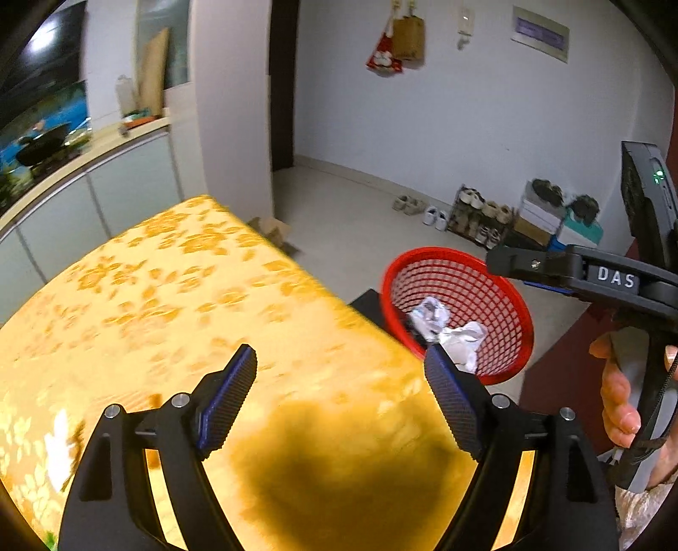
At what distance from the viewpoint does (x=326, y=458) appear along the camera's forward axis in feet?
0.52

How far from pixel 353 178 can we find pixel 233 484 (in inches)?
87.69

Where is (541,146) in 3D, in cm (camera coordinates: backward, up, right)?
(-109.6, 84.6, 127.3)

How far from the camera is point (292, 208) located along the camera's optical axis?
171.3cm

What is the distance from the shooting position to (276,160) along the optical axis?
7.038 ft

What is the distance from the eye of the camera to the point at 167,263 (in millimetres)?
286

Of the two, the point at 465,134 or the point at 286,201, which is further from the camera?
the point at 286,201

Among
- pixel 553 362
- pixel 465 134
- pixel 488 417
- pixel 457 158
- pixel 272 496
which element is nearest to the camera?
pixel 488 417

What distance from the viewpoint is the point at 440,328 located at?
353 millimetres

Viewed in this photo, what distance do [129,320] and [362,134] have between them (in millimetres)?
2062

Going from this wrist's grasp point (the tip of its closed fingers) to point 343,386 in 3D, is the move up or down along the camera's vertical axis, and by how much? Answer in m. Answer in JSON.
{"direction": "down", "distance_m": 0.050}

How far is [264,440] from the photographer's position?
6.37 inches

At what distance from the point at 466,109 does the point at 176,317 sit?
1847 mm

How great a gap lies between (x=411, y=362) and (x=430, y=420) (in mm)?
56

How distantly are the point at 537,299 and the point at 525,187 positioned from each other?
2.357 ft

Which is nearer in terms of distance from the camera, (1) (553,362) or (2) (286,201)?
(1) (553,362)

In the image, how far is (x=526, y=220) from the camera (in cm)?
128.1

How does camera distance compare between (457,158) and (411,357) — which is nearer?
(411,357)

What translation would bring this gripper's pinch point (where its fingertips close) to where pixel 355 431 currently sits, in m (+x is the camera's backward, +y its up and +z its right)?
(-0.043, -0.078, 0.013)

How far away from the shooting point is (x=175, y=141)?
0.78m

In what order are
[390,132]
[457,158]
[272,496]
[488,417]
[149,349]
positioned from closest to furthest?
[488,417]
[272,496]
[149,349]
[457,158]
[390,132]

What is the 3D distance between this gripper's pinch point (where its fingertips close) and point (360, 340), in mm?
105

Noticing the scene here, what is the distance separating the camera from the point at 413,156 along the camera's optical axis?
1.72m

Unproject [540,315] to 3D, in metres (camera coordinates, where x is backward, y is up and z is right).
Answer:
(-1.165, -0.191, 1.165)

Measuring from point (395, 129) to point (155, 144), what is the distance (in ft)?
5.19

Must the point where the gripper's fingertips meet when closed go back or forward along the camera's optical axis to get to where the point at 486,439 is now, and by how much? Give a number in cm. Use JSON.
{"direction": "back", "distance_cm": 7.3}

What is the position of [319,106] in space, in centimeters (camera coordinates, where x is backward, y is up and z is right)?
(-184.9, 148.7, -16.0)
